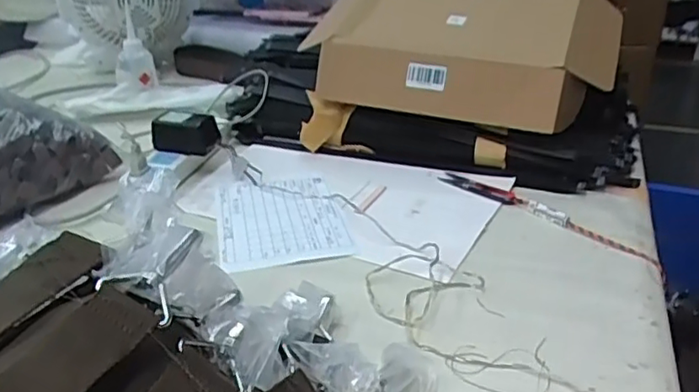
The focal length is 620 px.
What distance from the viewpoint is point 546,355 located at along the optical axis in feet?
1.591

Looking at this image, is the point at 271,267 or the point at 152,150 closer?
the point at 271,267

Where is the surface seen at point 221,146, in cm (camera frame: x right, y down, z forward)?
(-16.9, -6.5, 82.2)

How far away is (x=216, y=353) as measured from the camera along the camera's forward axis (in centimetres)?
36.8

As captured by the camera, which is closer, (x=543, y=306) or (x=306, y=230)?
(x=543, y=306)

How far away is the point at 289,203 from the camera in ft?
2.436

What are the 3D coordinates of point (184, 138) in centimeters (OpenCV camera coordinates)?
(-21.6, -7.6, 81.6)

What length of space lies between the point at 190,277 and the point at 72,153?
0.476 m

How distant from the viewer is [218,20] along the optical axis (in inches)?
55.54

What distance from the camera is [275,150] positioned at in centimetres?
90.1

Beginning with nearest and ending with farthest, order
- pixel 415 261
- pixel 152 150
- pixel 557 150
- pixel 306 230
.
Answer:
pixel 415 261
pixel 306 230
pixel 557 150
pixel 152 150

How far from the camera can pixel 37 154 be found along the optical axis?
0.738 m

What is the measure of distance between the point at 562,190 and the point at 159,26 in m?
0.869

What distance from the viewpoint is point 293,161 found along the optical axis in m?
0.865

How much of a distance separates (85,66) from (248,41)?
354mm

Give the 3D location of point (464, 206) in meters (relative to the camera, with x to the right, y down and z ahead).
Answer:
(0.135, 0.012, 0.730)

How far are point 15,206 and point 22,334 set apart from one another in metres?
0.450

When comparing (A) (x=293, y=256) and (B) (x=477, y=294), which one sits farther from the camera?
(A) (x=293, y=256)

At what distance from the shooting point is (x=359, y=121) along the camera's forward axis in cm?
85.9

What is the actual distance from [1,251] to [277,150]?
0.531m

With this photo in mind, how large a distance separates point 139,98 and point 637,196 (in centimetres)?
78.3

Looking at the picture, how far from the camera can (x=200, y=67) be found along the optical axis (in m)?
1.284

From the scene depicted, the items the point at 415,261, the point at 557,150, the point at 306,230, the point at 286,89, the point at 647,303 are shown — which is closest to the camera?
the point at 647,303
